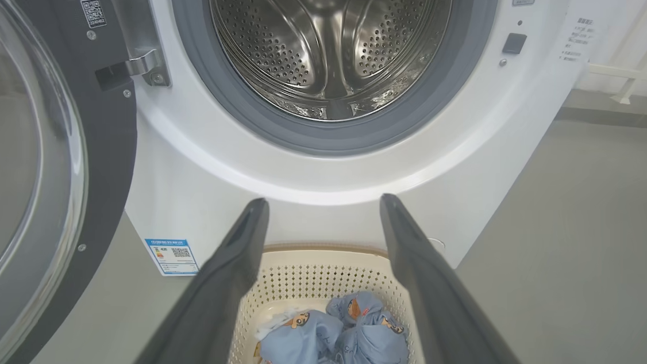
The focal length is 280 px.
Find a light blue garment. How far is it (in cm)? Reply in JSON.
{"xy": [297, 345], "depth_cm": 34.5}
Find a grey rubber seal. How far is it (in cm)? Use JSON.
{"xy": [361, 135], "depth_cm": 36.1}
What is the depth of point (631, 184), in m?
0.856
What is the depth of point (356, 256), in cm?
45.4
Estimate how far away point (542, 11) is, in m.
0.282
